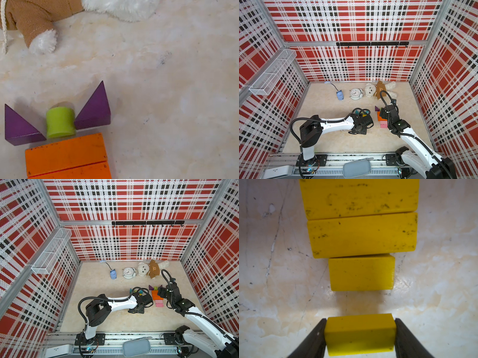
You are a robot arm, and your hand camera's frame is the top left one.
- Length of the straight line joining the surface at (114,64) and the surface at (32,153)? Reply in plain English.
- Roughly 151 mm in a straight line.
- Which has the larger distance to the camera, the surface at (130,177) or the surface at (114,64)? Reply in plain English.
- The surface at (114,64) is more distant.
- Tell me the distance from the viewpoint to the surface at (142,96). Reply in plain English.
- About 295 mm.
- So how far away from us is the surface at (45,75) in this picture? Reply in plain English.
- The camera is 297 mm from the surface at (45,75).
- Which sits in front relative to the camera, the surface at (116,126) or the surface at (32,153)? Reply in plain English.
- The surface at (32,153), it seems.
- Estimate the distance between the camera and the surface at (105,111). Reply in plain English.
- That's 251 mm.
